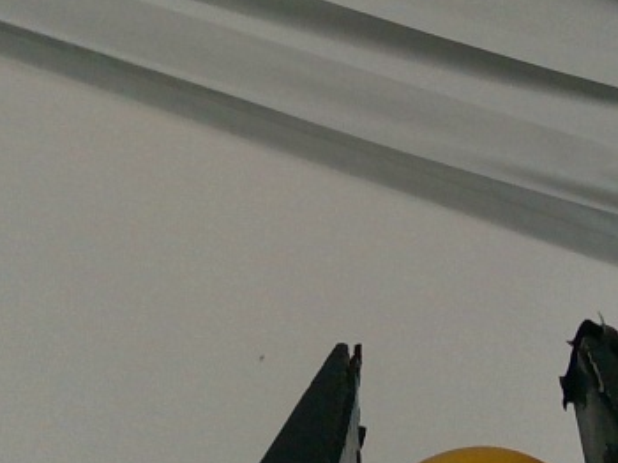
what is distance of the spot at (272,32) to the camera
~68.6 centimeters
Is the spot at (613,386) out past 10 centimeters from the camera? Return a boolean.
false
Taking 47 centimeters as the threshold, is the spot at (276,174) beyond it from the camera? Return a boolean.
true
Range to the spot at (604,165)?
~78.2 centimeters
Figure out whether the spot at (532,250) or the spot at (452,91) is nearer the camera.
the spot at (452,91)
Judge whether the spot at (396,50) lies more than 26 centimeters away from the camera. Return a boolean.
true
What's the length of the vector from the spot at (452,91) to the spot at (613,386)?
~64.5 centimeters
Can you measure the spot at (532,250) to the spot at (276,174)?
~32.8 centimeters
